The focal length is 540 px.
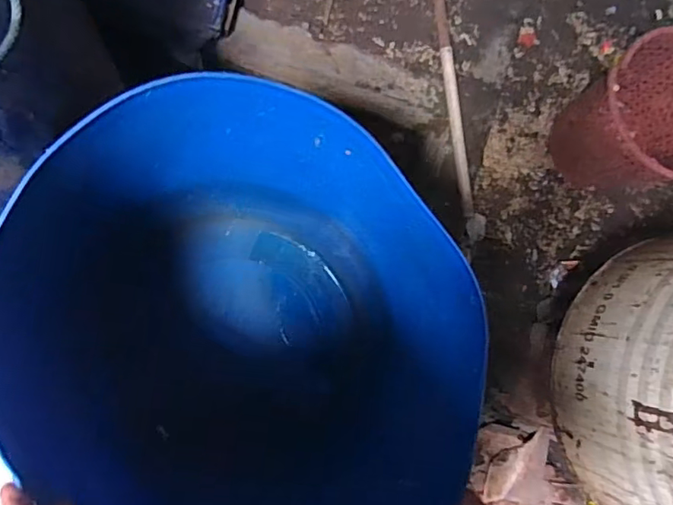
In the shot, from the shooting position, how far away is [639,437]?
80.0 cm

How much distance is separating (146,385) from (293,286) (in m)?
0.390

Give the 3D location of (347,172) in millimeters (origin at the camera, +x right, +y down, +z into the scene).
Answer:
(15, -120, 823)

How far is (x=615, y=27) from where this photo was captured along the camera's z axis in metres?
1.315

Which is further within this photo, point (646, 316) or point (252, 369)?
point (252, 369)

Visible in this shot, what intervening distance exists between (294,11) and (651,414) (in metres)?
0.977

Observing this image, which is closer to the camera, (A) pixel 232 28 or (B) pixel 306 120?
(B) pixel 306 120

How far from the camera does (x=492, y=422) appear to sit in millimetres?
1189

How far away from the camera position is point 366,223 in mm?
942

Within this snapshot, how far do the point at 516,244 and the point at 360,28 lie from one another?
1.883 ft

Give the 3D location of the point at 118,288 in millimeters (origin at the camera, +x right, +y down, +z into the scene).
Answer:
(-423, 72, 1036)

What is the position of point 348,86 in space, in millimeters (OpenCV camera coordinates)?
(25, -351, 1166)

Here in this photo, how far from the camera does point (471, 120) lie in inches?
47.43

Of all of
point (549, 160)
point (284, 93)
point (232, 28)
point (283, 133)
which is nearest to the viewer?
point (284, 93)

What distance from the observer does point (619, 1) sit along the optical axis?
1.321m

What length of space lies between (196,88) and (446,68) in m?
0.664

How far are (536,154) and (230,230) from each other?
2.352ft

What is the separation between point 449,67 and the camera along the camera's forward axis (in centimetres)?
118.1

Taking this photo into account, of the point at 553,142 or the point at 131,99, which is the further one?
the point at 553,142

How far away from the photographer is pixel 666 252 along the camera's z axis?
3.121 feet

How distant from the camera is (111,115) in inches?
25.47

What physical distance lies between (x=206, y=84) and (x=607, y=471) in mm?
866

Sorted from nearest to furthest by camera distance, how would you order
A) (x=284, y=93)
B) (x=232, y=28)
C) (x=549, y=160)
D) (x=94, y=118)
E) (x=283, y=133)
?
(x=94, y=118) → (x=284, y=93) → (x=283, y=133) → (x=232, y=28) → (x=549, y=160)
